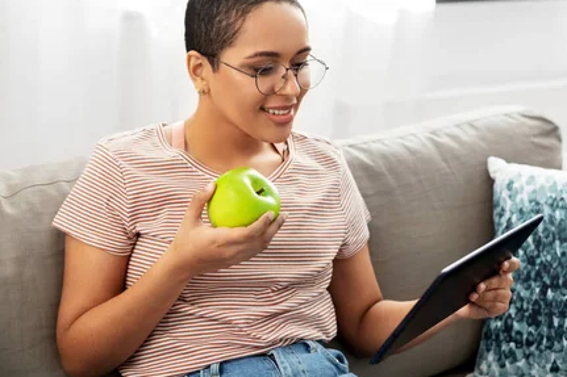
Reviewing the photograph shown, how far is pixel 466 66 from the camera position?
2527mm

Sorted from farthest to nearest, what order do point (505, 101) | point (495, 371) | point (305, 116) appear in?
1. point (505, 101)
2. point (305, 116)
3. point (495, 371)

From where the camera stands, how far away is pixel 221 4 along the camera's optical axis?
4.68 ft

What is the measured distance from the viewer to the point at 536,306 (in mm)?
1719

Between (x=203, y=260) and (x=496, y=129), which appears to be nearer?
(x=203, y=260)

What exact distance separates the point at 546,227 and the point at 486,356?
0.26 meters

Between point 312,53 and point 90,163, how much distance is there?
2.56 feet

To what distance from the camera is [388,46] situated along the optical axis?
2211mm

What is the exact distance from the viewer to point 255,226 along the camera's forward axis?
1.29 meters

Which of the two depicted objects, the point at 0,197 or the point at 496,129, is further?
the point at 496,129

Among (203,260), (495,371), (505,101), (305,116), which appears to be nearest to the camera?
(203,260)

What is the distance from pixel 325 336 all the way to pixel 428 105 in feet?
3.39

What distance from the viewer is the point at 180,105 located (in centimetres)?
203

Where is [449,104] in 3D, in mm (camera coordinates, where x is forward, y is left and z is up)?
(2489, -420, 213)

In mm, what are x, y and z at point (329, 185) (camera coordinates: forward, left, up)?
(1585, -74, 4)

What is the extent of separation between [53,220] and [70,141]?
46cm

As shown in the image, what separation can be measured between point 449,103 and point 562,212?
2.64ft

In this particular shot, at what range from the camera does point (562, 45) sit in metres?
2.64

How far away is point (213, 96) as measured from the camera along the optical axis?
1.46m

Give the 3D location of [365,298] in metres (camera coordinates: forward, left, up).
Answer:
(1.65, -0.14, -0.19)

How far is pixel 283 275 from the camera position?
1.50 meters

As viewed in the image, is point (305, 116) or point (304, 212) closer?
point (304, 212)

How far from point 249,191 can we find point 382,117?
1.03 meters
